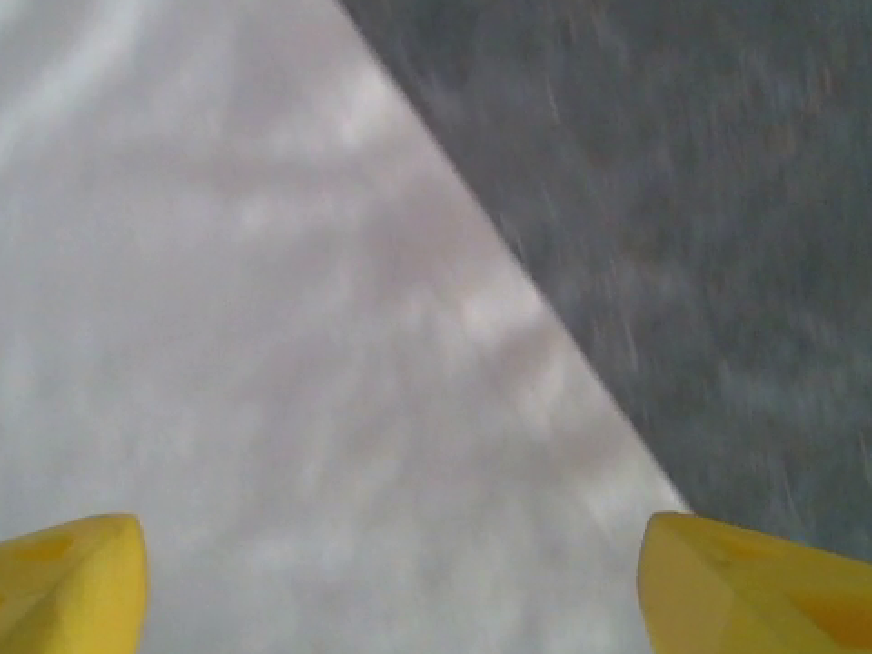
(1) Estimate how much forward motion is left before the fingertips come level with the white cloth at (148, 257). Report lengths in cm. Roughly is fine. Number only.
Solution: 10
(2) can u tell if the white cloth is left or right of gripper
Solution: left
